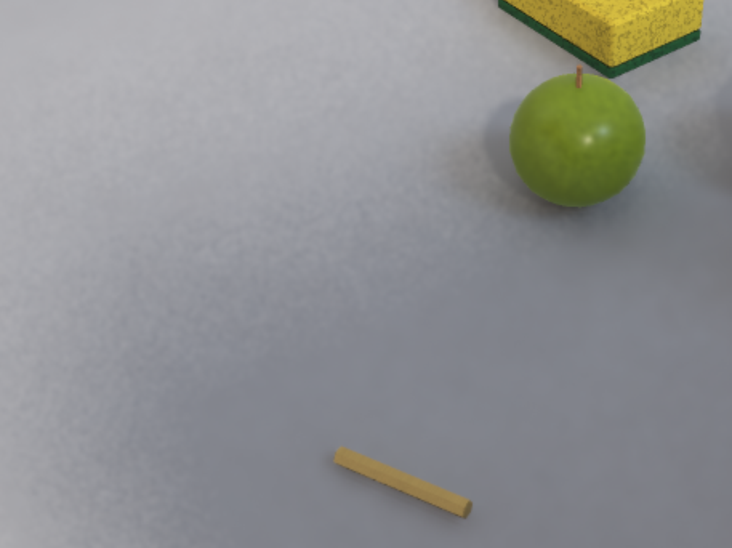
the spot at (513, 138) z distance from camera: 59.2 centimeters
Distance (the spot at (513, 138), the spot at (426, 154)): 6.5 centimeters
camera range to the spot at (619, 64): 68.3 centimeters
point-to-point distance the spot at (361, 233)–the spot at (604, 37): 17.1 centimeters
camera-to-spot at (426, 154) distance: 64.6 centimeters
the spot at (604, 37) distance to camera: 67.3 centimeters
